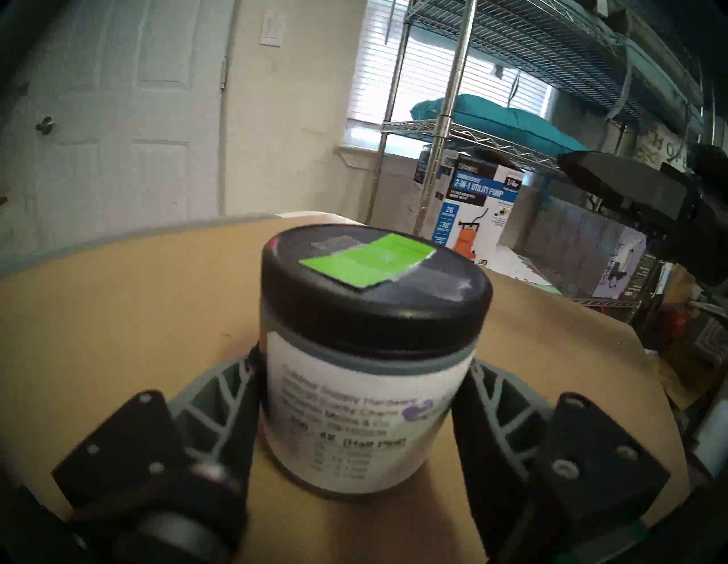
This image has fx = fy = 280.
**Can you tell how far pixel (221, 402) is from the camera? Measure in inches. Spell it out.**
three inches

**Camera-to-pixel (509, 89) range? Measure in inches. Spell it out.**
forty inches

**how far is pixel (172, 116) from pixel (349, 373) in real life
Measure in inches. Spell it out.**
forty-six inches

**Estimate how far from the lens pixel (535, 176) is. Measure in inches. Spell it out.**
forty-six inches

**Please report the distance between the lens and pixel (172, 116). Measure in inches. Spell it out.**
thirty-two inches

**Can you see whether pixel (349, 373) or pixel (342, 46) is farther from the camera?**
pixel (342, 46)

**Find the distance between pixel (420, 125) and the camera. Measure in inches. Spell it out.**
twenty-five inches

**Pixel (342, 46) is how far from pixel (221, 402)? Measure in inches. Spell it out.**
forty-three inches

